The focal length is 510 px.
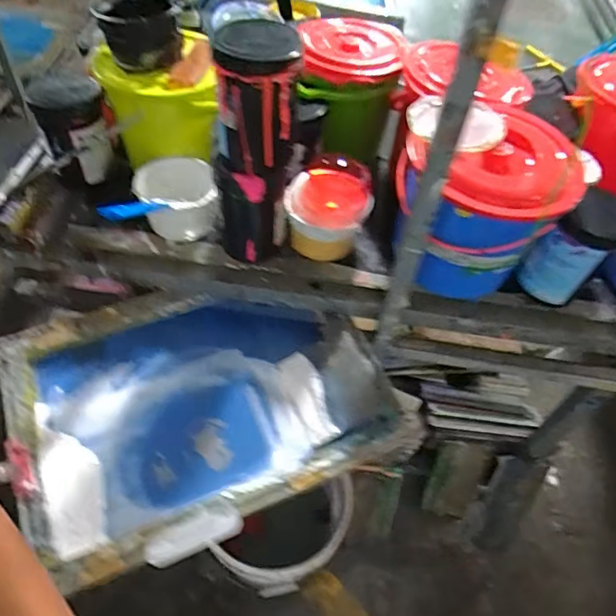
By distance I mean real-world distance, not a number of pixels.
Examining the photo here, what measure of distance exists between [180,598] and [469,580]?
69.0 cm

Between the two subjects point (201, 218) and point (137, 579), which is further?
point (137, 579)

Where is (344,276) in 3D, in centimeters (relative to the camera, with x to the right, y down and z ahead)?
(5.9, -5.1, 82.3)

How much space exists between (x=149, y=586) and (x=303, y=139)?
3.434ft

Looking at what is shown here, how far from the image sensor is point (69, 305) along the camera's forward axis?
887mm

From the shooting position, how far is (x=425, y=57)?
81.4 centimetres

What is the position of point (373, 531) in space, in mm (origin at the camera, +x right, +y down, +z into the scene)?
(163, 556, 1275)

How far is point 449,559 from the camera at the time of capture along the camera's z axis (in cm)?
128.4

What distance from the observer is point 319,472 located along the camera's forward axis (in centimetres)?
72.9

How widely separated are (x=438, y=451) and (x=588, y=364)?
0.501m

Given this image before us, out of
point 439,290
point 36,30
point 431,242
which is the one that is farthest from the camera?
point 36,30

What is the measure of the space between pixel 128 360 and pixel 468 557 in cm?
98.1

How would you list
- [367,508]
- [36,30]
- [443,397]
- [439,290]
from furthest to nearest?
[36,30] > [443,397] > [367,508] > [439,290]

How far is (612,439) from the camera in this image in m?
1.483

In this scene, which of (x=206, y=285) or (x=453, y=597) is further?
(x=453, y=597)

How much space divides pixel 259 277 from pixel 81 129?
0.344 metres

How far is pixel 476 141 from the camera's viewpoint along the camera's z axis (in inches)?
25.88

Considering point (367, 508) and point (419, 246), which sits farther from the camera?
point (367, 508)

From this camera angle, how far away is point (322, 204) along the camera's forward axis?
781mm

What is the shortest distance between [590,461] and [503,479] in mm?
437

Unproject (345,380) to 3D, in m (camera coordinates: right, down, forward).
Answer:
(0.058, 0.111, 0.793)

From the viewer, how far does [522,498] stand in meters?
1.216

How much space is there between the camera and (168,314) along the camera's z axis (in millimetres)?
862
